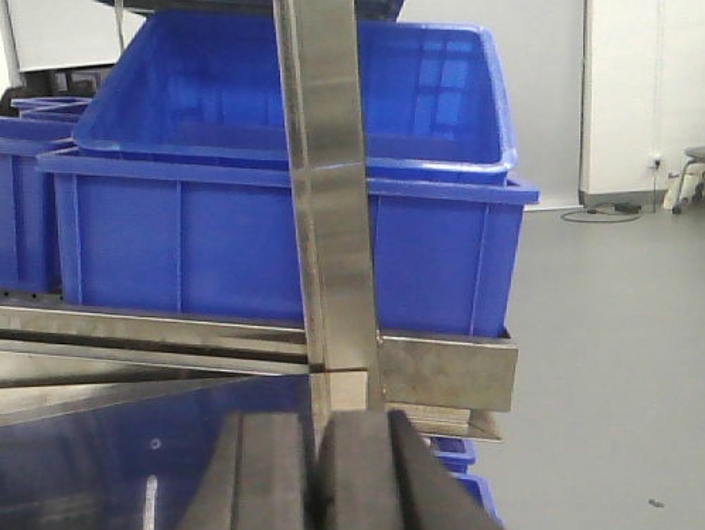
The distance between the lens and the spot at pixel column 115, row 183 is 646 millimetres.
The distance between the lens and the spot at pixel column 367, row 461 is 101 millimetres.
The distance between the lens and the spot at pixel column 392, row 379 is 652 millimetres.
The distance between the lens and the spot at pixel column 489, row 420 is 665 millimetres.
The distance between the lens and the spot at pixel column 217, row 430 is 524 millimetres.
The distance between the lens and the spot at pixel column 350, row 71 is 543 millimetres.
